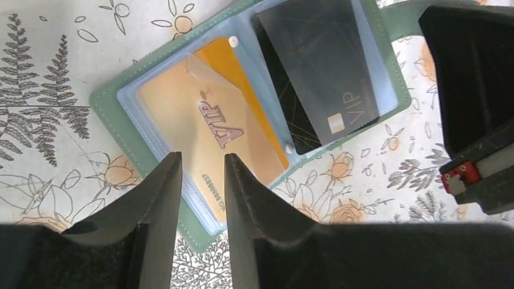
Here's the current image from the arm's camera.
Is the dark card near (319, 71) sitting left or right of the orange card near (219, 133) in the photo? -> right
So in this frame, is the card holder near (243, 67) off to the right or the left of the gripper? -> right
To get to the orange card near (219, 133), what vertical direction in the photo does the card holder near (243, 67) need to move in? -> down
